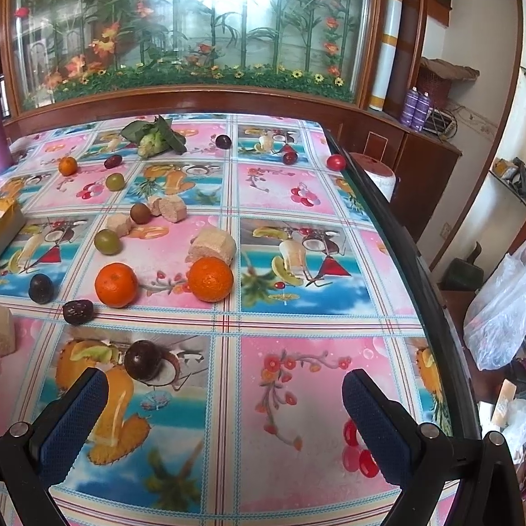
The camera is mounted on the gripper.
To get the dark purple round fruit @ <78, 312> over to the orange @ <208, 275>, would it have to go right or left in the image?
right

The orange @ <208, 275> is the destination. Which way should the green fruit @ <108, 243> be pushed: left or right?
right

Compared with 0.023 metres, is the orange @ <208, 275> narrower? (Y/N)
N

